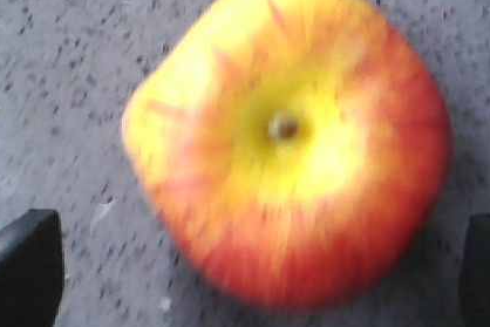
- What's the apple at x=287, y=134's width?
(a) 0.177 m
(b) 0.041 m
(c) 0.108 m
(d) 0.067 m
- (d) 0.067 m
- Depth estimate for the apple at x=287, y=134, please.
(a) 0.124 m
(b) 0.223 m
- (a) 0.124 m
